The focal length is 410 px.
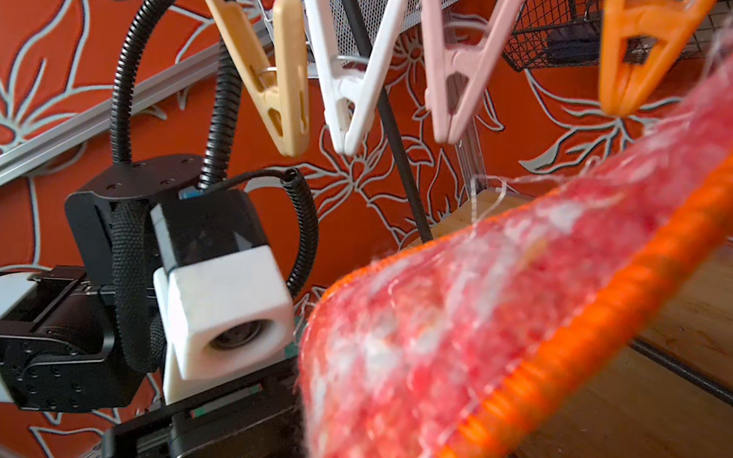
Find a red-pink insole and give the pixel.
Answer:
(522, 333)

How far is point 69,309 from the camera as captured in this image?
0.231 m

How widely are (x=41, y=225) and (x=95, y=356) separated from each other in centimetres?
45.0

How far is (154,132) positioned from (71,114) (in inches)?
4.12

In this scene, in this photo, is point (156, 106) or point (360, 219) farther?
point (360, 219)

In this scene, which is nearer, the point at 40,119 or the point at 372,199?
the point at 40,119

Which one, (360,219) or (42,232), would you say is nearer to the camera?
(42,232)

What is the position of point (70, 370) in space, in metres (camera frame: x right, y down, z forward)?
(-0.176, 0.079, 0.224)

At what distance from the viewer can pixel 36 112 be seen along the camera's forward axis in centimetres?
51.1

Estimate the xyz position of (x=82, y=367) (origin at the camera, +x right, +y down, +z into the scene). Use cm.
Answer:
(-16.7, 7.6, 22.2)

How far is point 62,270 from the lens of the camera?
25.4 centimetres

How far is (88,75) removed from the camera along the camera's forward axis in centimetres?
53.0

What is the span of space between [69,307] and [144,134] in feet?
1.365

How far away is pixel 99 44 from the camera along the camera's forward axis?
20.84 inches

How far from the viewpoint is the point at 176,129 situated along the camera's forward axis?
1.970 feet

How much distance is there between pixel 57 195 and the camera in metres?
0.545

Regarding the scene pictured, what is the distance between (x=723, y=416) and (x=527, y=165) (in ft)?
1.569

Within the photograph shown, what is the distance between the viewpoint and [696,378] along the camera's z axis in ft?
1.360
